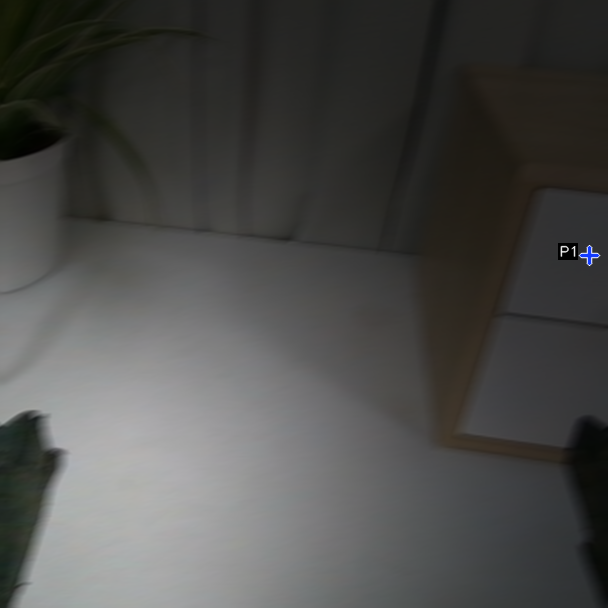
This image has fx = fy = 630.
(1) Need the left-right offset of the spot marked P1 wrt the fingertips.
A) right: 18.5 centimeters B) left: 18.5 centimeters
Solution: A) right: 18.5 centimeters
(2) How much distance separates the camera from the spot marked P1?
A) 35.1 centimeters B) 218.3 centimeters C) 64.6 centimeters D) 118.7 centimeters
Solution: A) 35.1 centimeters
